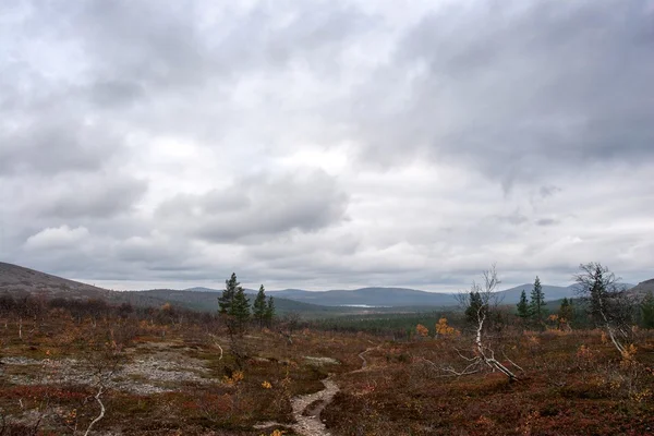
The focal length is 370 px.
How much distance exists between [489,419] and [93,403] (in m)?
31.9

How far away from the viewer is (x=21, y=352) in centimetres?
5191

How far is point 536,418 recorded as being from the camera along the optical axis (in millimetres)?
23594

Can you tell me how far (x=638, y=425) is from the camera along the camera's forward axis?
19547mm

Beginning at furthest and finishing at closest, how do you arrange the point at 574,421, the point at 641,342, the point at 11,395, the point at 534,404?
1. the point at 641,342
2. the point at 11,395
3. the point at 534,404
4. the point at 574,421

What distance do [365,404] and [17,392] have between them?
30.4 m

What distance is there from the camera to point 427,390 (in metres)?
38.7

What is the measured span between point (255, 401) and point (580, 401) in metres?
27.9

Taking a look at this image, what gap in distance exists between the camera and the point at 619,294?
38094 millimetres

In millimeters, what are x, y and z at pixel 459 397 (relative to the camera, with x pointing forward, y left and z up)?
(33594, -11892, -16101)

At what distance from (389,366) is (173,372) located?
109 ft

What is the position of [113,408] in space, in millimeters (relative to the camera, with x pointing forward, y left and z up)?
(31156, 17747, -15841)

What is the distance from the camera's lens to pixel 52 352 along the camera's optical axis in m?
52.8

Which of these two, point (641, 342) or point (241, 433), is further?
point (641, 342)

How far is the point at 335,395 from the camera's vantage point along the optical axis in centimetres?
4188

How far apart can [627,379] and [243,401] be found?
3178 centimetres

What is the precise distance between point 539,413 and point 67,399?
37011 millimetres

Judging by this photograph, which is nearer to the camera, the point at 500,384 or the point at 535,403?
the point at 535,403

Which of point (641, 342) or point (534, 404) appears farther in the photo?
point (641, 342)

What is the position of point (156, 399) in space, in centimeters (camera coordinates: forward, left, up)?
(3462, 1579, -1680)

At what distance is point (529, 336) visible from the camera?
70.8m

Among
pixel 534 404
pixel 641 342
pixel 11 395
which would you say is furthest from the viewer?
pixel 641 342

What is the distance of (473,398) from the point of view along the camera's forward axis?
3222cm
